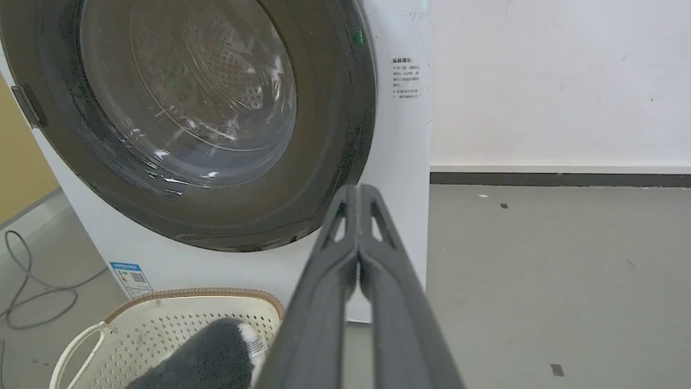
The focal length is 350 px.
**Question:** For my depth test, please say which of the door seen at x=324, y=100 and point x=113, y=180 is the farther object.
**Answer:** Point x=113, y=180

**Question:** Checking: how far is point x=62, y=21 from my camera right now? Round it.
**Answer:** Approximately 0.42 m

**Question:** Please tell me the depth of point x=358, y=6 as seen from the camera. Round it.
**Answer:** Approximately 0.33 m

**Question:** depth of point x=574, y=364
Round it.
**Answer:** Approximately 0.58 m

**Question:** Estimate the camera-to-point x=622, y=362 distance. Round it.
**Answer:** Approximately 0.57 m

